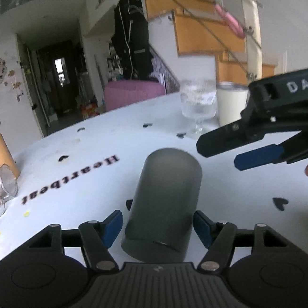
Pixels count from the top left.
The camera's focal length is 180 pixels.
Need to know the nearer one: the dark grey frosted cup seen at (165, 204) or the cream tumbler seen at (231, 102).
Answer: dark grey frosted cup
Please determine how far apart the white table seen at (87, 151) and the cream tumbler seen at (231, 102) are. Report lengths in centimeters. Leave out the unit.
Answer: 33.5
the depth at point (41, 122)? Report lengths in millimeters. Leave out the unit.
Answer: 2540
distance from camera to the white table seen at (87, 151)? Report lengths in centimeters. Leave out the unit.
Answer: 38.4
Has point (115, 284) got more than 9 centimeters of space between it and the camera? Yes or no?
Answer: No
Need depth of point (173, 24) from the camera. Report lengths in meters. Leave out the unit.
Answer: 0.660
